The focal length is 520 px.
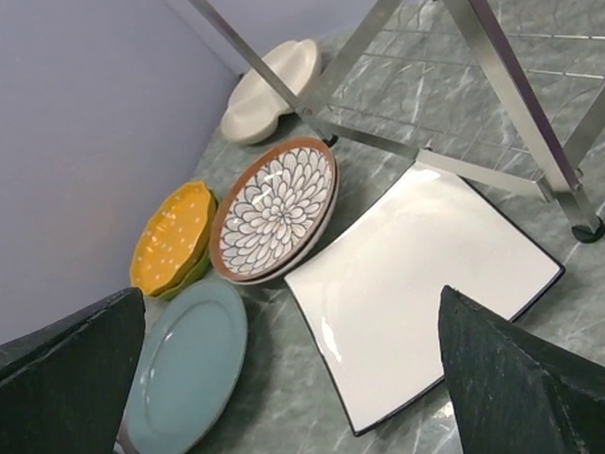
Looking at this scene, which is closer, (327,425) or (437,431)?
(437,431)

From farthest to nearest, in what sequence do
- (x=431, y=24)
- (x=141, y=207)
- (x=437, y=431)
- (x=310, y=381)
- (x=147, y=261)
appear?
(x=141, y=207), (x=147, y=261), (x=431, y=24), (x=310, y=381), (x=437, y=431)

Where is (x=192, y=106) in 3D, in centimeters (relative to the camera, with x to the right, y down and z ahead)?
(-21.6, -23.5, 101.9)

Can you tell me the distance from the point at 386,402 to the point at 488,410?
0.341 m

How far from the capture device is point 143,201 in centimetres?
93.5

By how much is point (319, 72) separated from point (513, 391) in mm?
755

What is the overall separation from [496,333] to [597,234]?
35.0 centimetres

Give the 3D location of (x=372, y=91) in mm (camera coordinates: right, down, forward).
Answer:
(96, -186, 713)

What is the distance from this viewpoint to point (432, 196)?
51.7 cm

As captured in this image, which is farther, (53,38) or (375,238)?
(53,38)

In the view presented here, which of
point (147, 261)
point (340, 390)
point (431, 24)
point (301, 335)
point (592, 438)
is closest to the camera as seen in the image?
point (592, 438)

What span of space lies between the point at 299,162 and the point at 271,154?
0.173ft

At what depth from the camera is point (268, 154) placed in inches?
27.99

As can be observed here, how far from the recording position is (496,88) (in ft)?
1.039

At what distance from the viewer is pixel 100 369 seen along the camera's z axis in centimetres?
11.8

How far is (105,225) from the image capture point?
0.885 m

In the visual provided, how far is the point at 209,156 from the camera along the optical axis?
94.5cm

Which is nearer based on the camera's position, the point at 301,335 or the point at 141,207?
the point at 301,335

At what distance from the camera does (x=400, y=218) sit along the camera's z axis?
531 millimetres

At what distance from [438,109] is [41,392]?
575mm

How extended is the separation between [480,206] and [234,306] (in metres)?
0.294

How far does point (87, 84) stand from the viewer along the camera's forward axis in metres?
0.873

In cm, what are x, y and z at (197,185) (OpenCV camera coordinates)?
(-16.4, -6.4, 81.0)
